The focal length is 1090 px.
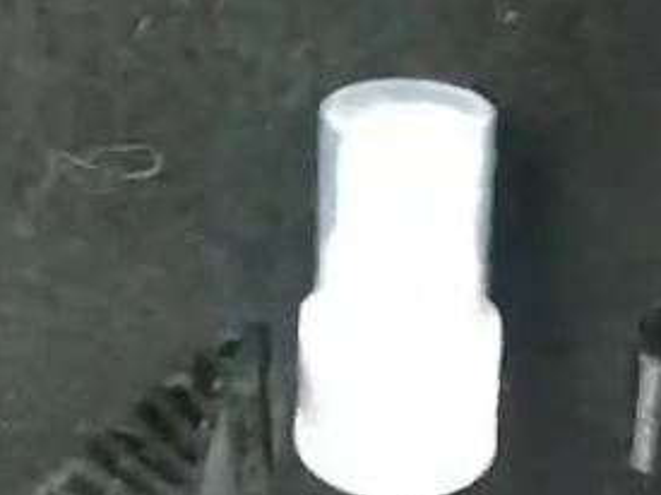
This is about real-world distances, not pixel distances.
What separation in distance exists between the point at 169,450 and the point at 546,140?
2.00 inches

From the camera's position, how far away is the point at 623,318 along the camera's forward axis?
0.416 ft

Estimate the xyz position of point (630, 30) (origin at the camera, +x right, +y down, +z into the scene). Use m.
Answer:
(0.031, -0.022, 0.110)

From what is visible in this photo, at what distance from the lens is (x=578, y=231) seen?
122 mm

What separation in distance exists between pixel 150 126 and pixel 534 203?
0.143 feet

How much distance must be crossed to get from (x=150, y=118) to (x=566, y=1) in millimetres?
47

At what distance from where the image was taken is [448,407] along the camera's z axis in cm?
11.1

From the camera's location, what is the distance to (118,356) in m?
0.139

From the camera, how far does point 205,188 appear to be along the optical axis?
0.125 m

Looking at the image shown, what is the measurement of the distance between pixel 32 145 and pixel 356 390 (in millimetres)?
47

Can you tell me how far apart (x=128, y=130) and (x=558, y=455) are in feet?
0.218

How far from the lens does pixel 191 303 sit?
0.437 ft

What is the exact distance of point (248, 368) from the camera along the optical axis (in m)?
0.120

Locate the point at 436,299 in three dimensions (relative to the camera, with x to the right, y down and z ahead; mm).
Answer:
(10, 5, 108)

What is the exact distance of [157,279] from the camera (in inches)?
5.20

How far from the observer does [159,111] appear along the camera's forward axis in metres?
0.121

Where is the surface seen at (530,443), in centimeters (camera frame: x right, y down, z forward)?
(2.5, 2.5, 13.7)

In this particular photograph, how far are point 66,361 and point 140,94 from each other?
39 millimetres
